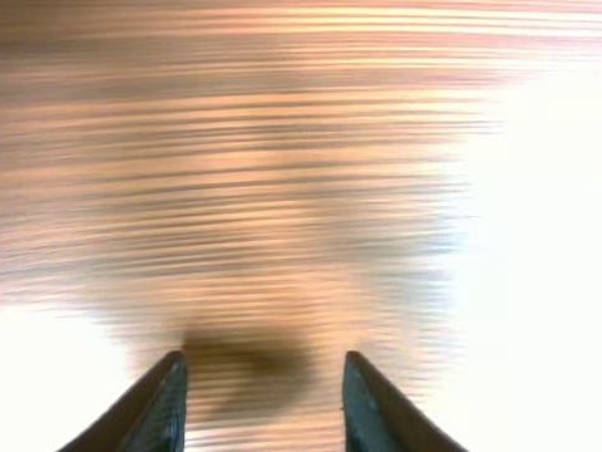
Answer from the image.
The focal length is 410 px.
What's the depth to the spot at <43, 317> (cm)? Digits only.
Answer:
9.1
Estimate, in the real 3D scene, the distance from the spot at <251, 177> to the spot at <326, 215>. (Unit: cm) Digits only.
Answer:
2.1
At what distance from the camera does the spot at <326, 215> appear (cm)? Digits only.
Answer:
10.4
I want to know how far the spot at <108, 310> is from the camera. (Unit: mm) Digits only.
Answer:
94
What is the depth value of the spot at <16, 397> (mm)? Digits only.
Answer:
91
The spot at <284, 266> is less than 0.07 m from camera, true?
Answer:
no
